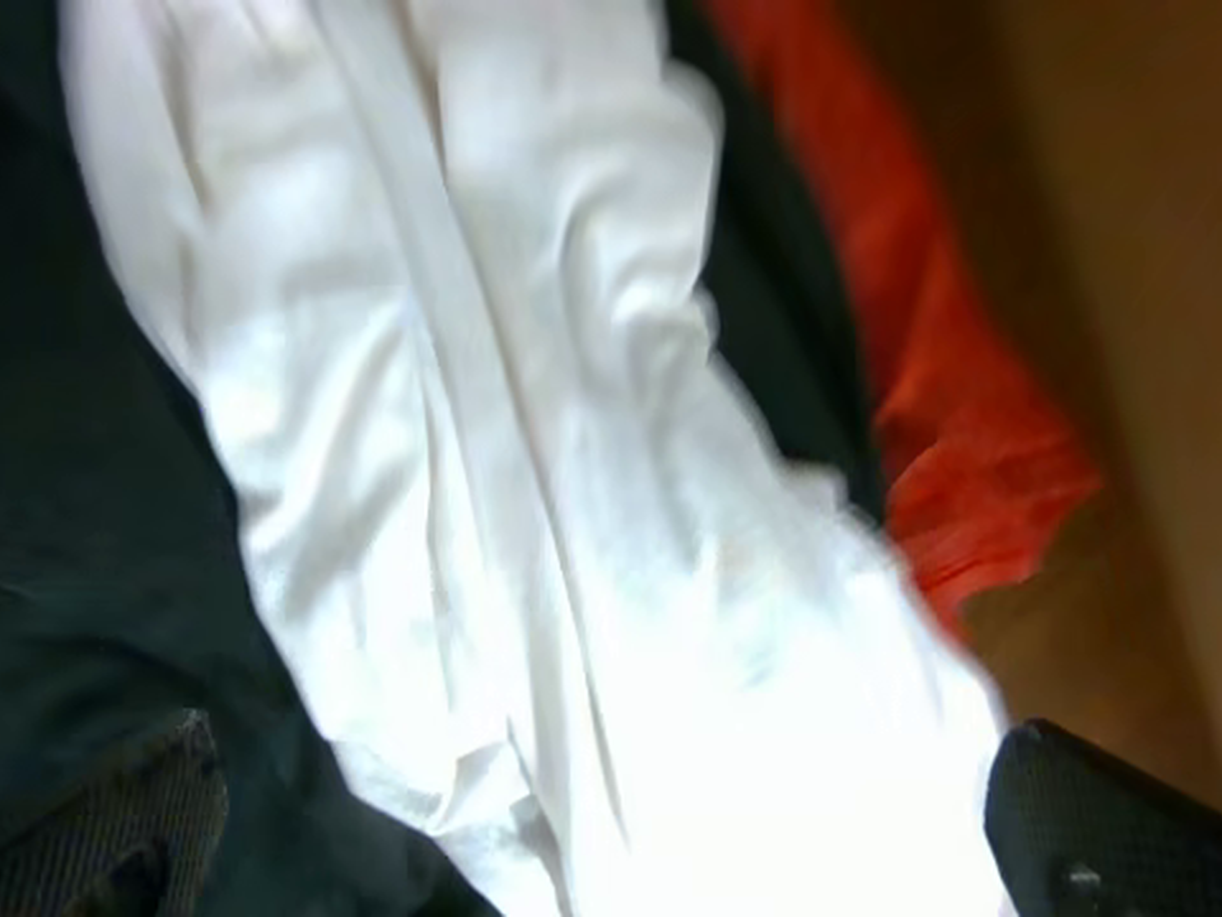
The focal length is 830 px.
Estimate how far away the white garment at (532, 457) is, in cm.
19.1
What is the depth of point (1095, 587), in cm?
32.7
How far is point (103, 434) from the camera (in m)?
0.159
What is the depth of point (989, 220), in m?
0.310
